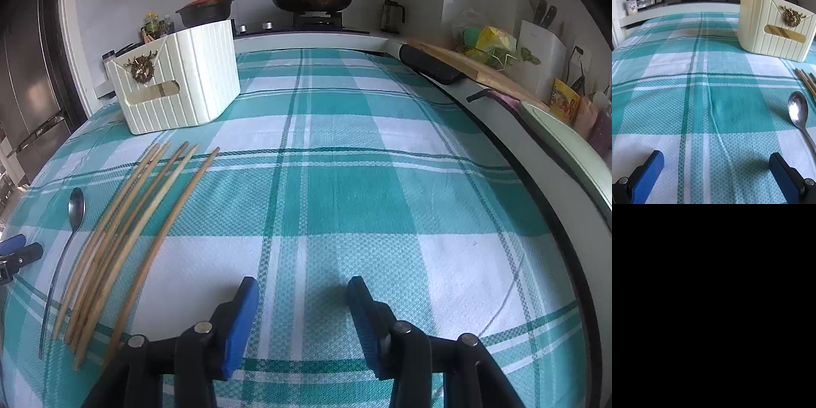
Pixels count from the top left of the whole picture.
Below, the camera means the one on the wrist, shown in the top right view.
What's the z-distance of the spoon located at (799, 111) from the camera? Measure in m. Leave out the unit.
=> 0.14
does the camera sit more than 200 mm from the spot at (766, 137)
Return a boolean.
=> False
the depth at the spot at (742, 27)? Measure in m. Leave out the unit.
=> 0.25
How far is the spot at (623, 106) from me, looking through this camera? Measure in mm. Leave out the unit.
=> 150
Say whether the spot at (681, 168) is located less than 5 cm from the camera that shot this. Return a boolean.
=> False
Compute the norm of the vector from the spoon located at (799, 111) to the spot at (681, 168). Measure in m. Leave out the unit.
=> 0.14
